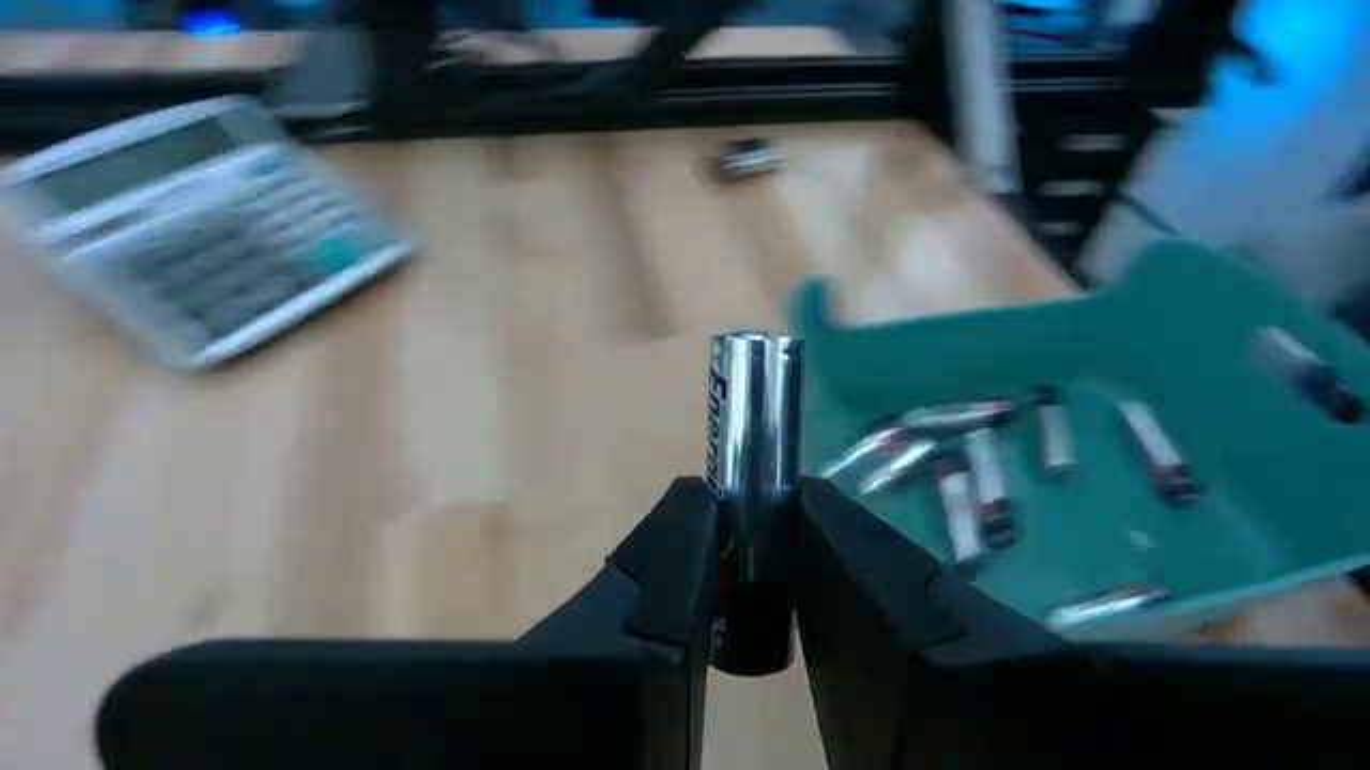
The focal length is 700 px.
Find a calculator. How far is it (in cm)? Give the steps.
Location: (193, 223)
Opposite edges: (75, 290), (308, 154)
Size in the image = √((308 - 75)² + (290 - 154)²) = 270 px
True size ≈ 13.3 cm
Distance from the camera = focal length · true size / size in the image = 700 · 13.3 / 270 = 34.5 cm
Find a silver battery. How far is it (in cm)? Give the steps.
Location: (754, 356)
Opposite edges: (747, 581), (757, 333)
Size in the image = √((757 - 747)² + (581 - 333)²) = 248 px
True size ≈ 3.6 cm
Distance from the camera = focal length · true size / size in the image = 700 · 3.6 / 248 = 10.2 cm
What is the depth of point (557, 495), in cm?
27.6
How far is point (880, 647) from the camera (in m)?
0.06
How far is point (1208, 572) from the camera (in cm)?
26.7
